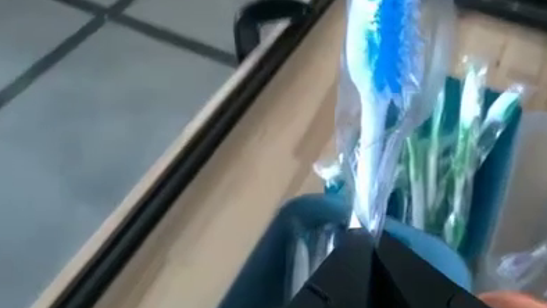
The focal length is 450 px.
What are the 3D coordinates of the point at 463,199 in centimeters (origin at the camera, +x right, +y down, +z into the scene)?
(15.9, 3.8, 36.1)

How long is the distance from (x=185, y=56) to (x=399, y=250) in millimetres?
1874

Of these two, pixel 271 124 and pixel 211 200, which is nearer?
pixel 211 200

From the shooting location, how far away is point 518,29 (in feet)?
1.841

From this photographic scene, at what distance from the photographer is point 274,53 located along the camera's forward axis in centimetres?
53.9

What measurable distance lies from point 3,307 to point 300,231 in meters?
1.232

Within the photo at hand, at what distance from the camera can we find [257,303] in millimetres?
320

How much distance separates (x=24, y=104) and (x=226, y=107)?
153.7 cm

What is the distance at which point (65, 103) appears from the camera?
1.741 meters

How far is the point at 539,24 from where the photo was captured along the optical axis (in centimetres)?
55.3

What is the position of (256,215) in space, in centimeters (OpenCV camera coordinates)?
(-1.5, 5.7, 41.5)

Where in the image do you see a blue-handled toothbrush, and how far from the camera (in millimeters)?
(392, 29), 100 millimeters

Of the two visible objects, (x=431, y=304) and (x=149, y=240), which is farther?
(x=149, y=240)

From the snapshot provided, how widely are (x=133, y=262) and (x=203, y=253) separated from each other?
0.192ft

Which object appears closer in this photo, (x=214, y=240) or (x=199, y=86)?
(x=214, y=240)

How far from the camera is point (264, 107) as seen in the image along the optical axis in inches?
19.63

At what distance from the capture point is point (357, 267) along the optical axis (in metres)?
0.082

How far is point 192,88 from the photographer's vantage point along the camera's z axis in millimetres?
1756
